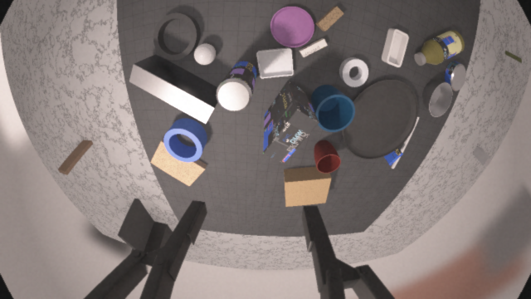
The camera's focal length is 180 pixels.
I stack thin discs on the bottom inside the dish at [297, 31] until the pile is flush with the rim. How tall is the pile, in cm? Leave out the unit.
0.9
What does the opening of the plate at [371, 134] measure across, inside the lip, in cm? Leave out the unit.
23.9
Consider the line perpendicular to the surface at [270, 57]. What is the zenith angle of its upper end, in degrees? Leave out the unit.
0
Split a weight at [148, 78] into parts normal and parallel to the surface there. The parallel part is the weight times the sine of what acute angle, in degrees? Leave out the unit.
1
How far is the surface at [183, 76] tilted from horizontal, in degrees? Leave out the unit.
90
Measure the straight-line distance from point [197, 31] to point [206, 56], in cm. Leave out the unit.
5.8
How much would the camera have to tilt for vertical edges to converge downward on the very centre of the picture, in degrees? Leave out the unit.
39
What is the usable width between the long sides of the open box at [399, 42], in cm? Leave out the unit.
3.5
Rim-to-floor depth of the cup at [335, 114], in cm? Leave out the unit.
7.0
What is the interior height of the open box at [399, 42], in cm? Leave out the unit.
1.8
